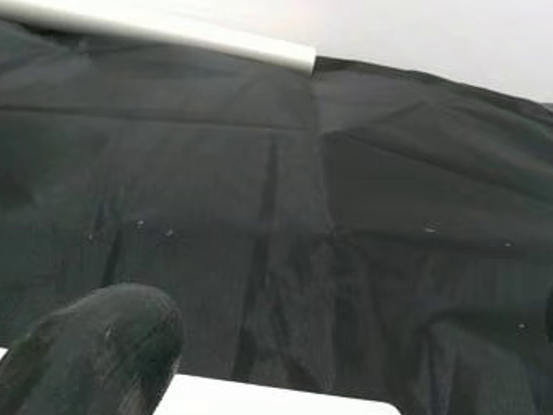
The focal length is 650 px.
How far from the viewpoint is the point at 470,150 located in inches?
20.32

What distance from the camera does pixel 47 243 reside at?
30.4cm

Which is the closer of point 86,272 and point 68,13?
point 86,272

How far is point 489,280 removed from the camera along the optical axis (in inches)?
13.47

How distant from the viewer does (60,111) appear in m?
0.45

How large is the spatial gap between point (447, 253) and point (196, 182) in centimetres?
15.0

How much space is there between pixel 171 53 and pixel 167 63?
3.1 cm

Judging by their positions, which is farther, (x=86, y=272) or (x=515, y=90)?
(x=515, y=90)

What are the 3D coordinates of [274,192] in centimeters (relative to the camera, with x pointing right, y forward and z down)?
(-0.1, 39.0, -0.9)

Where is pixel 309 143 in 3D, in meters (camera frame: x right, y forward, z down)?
(0.025, 0.474, -0.046)

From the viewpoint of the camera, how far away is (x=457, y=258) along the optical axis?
1.176 ft

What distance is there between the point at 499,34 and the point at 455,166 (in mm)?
242

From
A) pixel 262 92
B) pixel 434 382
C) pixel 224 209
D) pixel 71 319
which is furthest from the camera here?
pixel 262 92

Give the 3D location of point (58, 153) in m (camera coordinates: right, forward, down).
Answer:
(-0.127, 0.391, -0.031)

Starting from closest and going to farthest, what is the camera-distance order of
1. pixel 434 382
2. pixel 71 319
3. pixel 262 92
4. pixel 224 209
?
pixel 71 319
pixel 434 382
pixel 224 209
pixel 262 92

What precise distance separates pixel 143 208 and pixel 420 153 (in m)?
0.23

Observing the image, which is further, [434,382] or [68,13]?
[68,13]

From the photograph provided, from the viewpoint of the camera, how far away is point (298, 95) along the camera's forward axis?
57.9cm

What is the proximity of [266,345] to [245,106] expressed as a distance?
0.29m

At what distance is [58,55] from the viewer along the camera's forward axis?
1.846 ft

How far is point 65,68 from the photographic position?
53.8 centimetres

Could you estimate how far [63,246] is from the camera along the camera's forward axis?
304mm

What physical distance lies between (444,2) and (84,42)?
1.137ft
